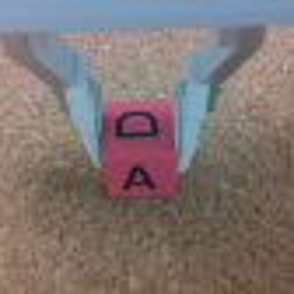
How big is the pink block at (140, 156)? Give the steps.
Physical size: about 4.7 cm
Endpoints: (140, 103), (140, 194)
Size in pixels = 194 - 103 = 91 px
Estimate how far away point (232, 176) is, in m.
0.20
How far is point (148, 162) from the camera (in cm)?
17.7
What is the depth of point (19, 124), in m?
0.22
